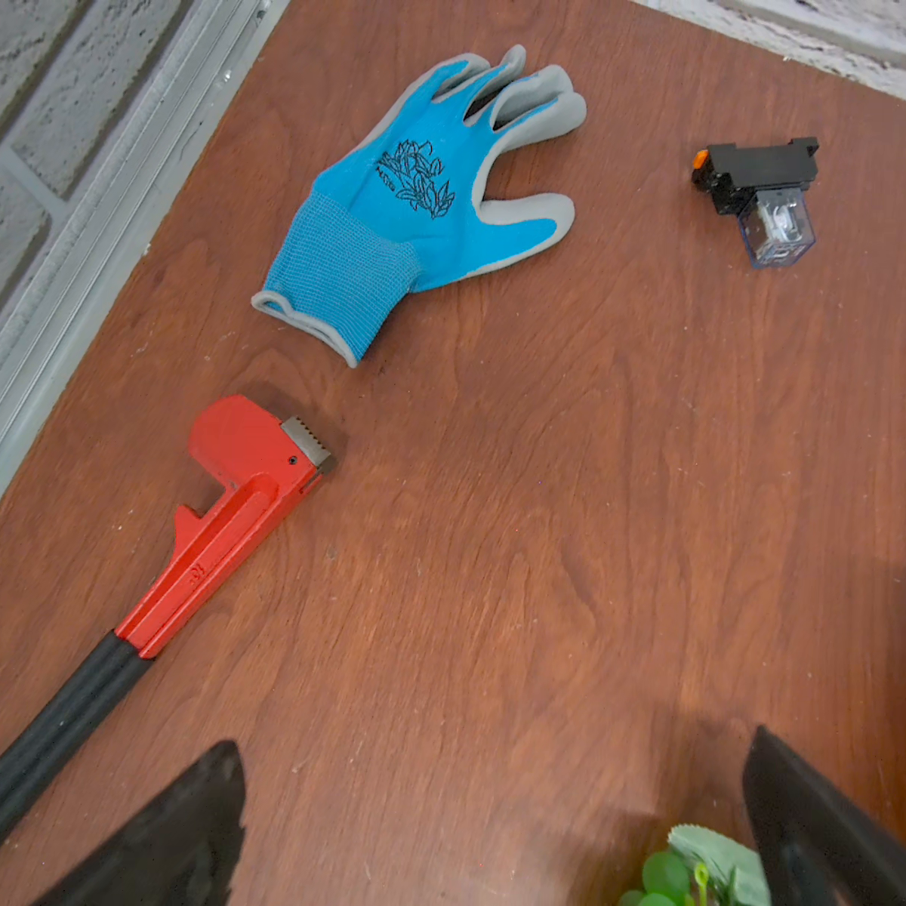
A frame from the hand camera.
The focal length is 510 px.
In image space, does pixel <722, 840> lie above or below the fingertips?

Below.

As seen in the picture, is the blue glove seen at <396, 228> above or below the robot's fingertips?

Above.

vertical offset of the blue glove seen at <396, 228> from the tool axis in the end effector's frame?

Up: 7.0 centimetres.

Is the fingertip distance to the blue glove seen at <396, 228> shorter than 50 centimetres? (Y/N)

Y

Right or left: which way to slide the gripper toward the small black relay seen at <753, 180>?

Right!

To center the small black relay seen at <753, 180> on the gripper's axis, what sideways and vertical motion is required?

Right: 15.2 centimetres, up: 9.3 centimetres.

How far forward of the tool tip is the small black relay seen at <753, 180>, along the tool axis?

Approximately 28.0 centimetres.

